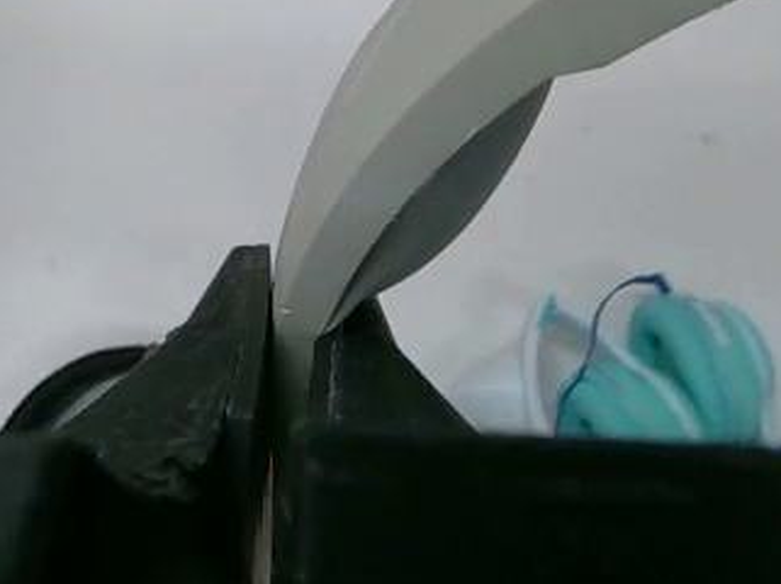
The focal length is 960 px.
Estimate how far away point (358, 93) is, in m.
0.101
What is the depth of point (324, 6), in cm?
69.4
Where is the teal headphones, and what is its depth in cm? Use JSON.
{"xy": [692, 373], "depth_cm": 49.6}
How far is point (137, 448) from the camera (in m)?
0.077
